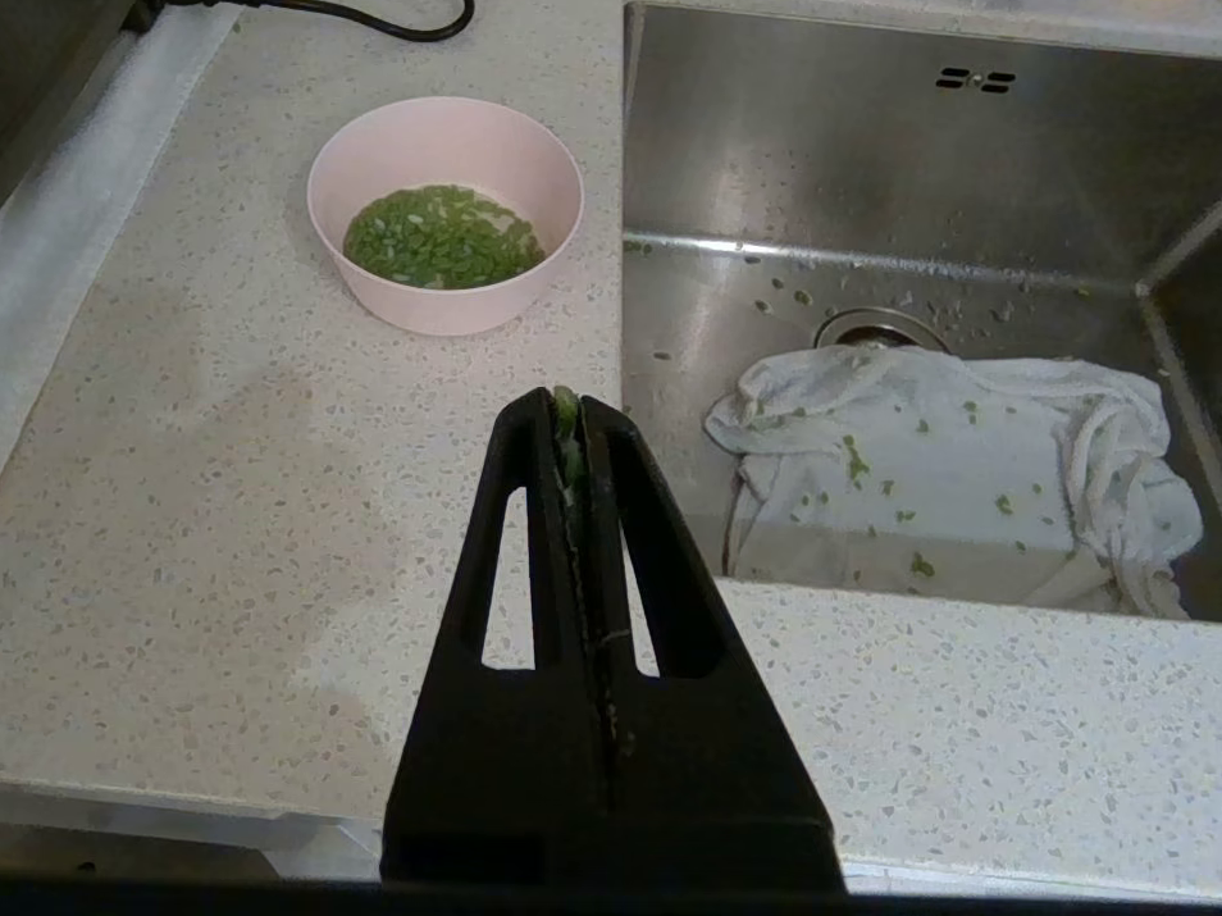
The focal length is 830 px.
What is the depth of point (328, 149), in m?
0.36
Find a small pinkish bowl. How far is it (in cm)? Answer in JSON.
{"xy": [436, 139], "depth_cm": 38.6}
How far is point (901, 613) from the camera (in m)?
0.30
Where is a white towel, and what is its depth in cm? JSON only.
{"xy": [953, 478], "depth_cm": 54.5}
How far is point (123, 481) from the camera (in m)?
0.33
